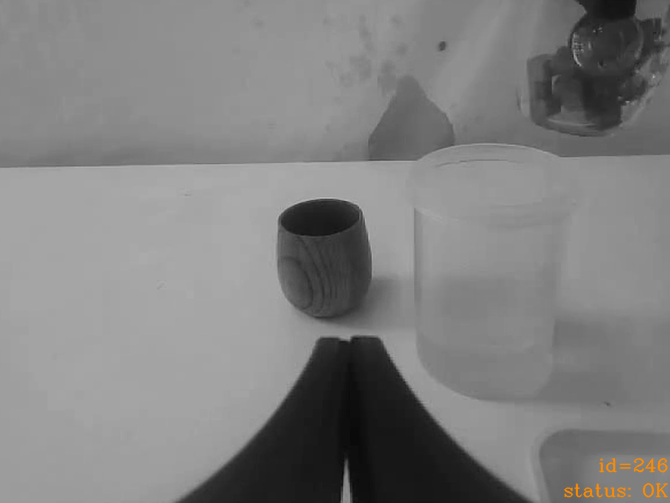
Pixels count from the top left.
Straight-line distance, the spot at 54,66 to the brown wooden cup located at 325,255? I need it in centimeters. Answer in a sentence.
The vector from the spot at 54,66 to the brown wooden cup located at 325,255 has a length of 49.5 centimetres.
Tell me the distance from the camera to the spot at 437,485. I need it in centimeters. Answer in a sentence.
The image puts the spot at 437,485 at a depth of 6.8 centimetres.
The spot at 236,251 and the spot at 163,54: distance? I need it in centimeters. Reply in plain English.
Straight-line distance, the spot at 236,251 to the spot at 163,54: 29.1 centimetres.
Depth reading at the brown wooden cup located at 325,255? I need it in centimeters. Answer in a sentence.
The brown wooden cup located at 325,255 sits 40.5 centimetres from the camera.
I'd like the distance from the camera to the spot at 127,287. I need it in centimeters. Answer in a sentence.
In camera coordinates, the spot at 127,287 has a depth of 49.9 centimetres.
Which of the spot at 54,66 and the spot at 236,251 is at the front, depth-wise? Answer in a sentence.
In the comparison between the spot at 54,66 and the spot at 236,251, the closer to the camera is the spot at 236,251.
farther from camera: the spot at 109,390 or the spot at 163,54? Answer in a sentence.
Of the two, the spot at 109,390 and the spot at 163,54, the farther is the spot at 163,54.
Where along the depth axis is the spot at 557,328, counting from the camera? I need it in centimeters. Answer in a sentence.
By my estimate, the spot at 557,328 is 42.1 centimetres from the camera.
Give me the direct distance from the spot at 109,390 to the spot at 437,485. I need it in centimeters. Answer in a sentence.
The distance separating the spot at 109,390 and the spot at 437,485 is roughly 38.0 centimetres.
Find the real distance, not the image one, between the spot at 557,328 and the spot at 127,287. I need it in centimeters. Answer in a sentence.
The spot at 127,287 lies at a distance from the spot at 557,328 of about 35.5 centimetres.
